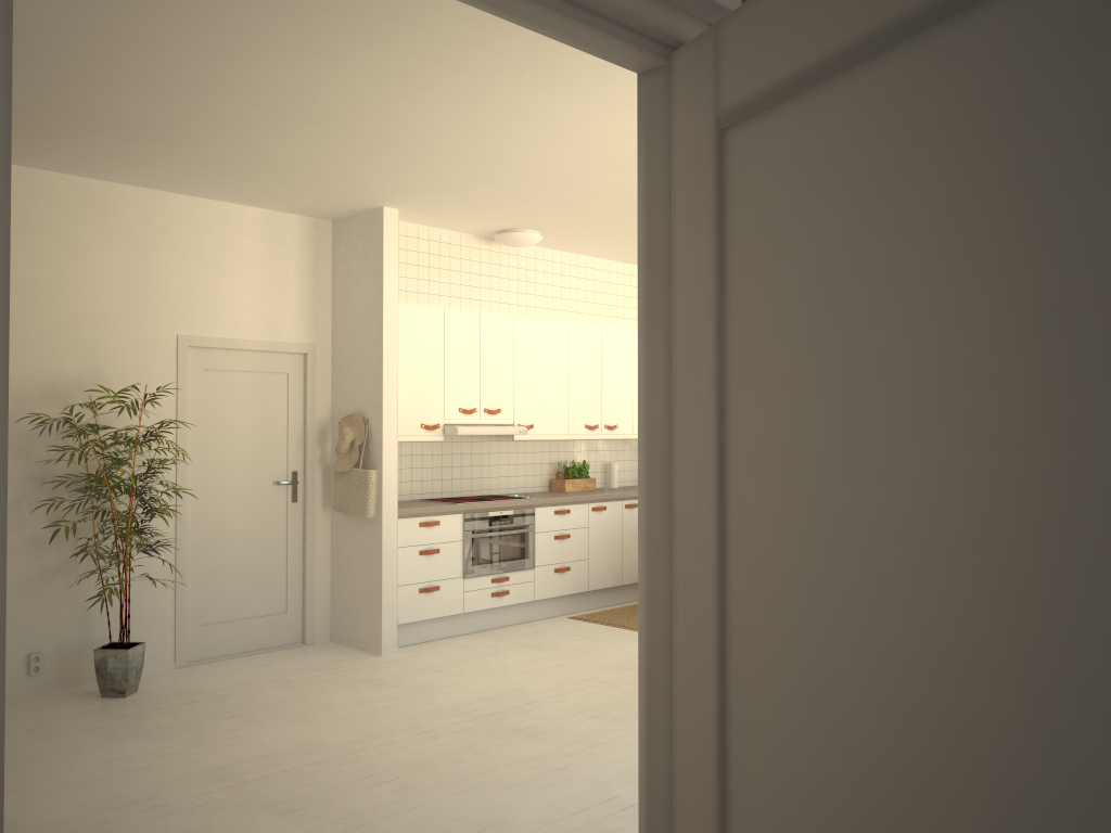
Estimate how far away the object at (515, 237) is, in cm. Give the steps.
Endpoints: (494, 237), (542, 237)
Actual span ~ 35.1 cm
Apparent span = 542 - 494 = 48 px
Focal length ~ 960 px
Depth = focal length * actual span / apparent span = 960 * 35.1 / 48 = 702.0 cm
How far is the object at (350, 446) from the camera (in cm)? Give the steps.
Endpoints: (354, 413), (346, 471)
Actual span ~ 38.9 cm
Apparent span = sqrt((354 - 346)**2 + (471 - 413)**2) = 59 px
Depth = focal length * actual span / apparent span = 960 * 38.9 / 59 = 632.9 cm
